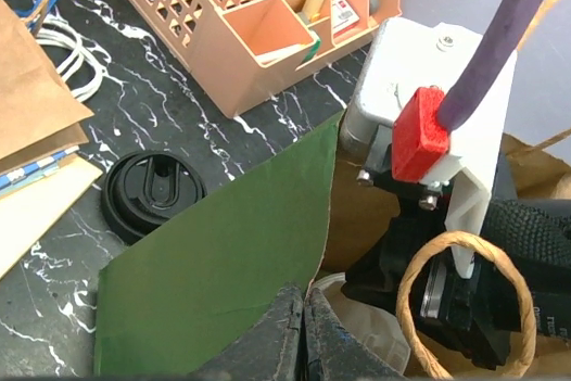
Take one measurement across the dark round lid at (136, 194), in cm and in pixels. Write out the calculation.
True size ≈ 8.1 cm
Opposite edges: (105, 215), (184, 163)
Apparent size = √((184 − 105)² + (215 − 163)²) = 95 px
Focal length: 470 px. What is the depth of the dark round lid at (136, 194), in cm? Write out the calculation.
Depth = focal length × true size ÷ apparent size = 470 × 8.1 ÷ 95 = 40.1 cm
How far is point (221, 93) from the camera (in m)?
0.478
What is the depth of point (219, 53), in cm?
44.8
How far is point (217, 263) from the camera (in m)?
0.183
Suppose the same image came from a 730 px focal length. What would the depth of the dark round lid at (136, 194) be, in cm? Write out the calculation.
Depth = focal length × true size ÷ apparent size = 730 × 8.1 ÷ 95 = 62.2 cm
